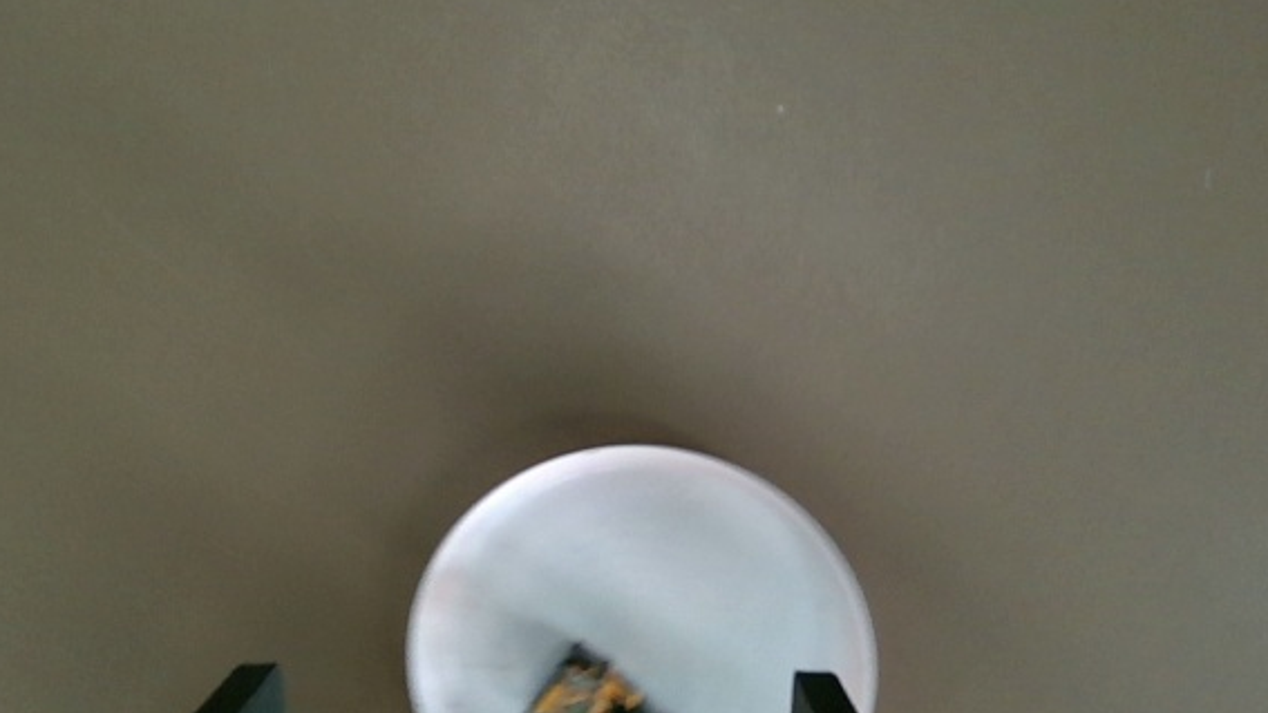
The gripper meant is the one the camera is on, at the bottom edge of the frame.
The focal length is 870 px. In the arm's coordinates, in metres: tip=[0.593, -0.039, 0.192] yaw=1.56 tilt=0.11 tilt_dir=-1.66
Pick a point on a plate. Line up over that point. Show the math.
Plate: pixel (665, 528)
Going straight down, the gripper lands at: (619, 477)
Error right in the image ≈ 0.018 m
Error up in the image ≈ -0.022 m
Image right, in the arm's axes = (cos(yaw), sin(yaw)) = (cos(1.56), sin(1.56)) = (0.011, 1.000)
Image up, in the arm's axes = (-sin(yaw), cos(yaw)) = (-1.000, 0.011)
Move = error right × image right + error up × image up = 0.018 × (0.011, 1.000) + (-0.022) × (-1.000, 0.011) = (0.022, 0.018) m
New position = tip + move = (0.593, -0.039) + (0.022, 0.018) = (0.615, -0.021) m
Length of the move = √(0.022² + 0.018²) = 0.028 m
Lined up already (within 0.02 m)? 0.028 ≥ 0.02, so no
